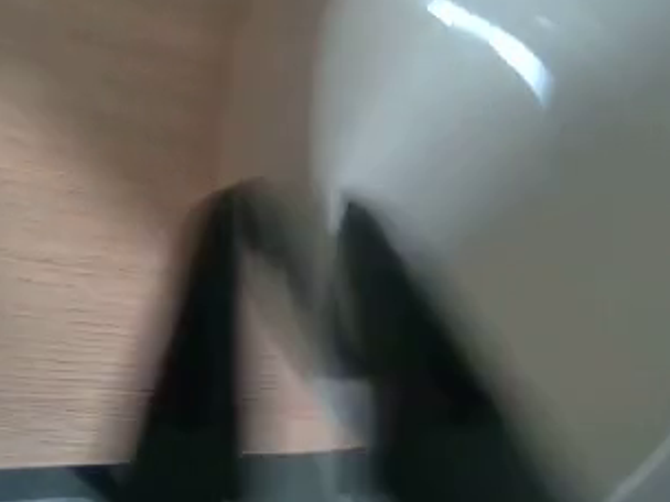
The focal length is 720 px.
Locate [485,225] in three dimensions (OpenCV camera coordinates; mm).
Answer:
(34, -6, 171)

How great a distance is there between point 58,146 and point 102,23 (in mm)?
26

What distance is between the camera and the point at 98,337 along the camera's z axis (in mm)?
135

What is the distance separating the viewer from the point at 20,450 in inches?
4.94

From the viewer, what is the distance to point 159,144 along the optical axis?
0.14 m

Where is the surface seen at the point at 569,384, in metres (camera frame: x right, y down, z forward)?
(0.049, 0.028, 0.160)

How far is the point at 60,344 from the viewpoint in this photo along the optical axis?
0.13m

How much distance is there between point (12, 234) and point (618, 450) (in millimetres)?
128

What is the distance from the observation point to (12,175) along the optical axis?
0.12 m

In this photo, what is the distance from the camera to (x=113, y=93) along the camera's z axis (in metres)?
0.13

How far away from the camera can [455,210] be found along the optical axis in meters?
0.17

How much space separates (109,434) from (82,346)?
0.02 meters

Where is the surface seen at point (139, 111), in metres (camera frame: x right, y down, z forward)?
(-0.039, -0.028, 0.138)

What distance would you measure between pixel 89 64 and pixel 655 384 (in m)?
0.13

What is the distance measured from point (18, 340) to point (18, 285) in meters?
0.01

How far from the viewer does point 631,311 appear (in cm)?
16.3

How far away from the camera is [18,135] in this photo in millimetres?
122
